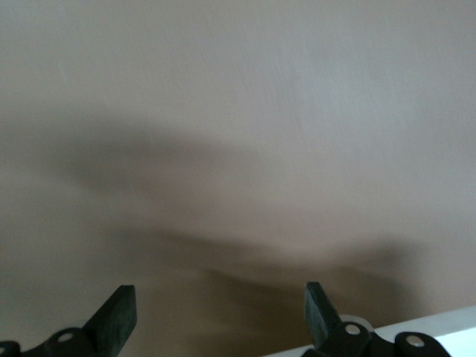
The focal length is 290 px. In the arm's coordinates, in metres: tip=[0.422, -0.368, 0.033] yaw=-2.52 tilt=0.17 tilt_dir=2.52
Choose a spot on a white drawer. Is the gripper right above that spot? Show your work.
White drawer: pixel (446, 335)
Spot straight below the gripper: (222, 255)
Offset right in the image: about 0.117 m
Offset up in the image: about -0.017 m
Image right, in the arm's axes = (cos(yaw), sin(yaw)) = (cos(-2.52), sin(-2.52)) = (-0.813, -0.582)
Image up, in the arm's axes = (-sin(yaw), cos(yaw)) = (0.582, -0.813)
Move = offset right * image right + offset up * image up = 0.117 * (-0.813, -0.582) + (-0.017) * (0.582, -0.813) = (-0.105, -0.054) m
Goal = tip + move = (0.422, -0.368) + (-0.105, -0.054) = (0.317, -0.422) m
Distance to move = sqrt((-0.105)^2 + (-0.054)^2) = 0.118 m
Lined up (within 0.02 m)? 0.118 >= 0.02, so no
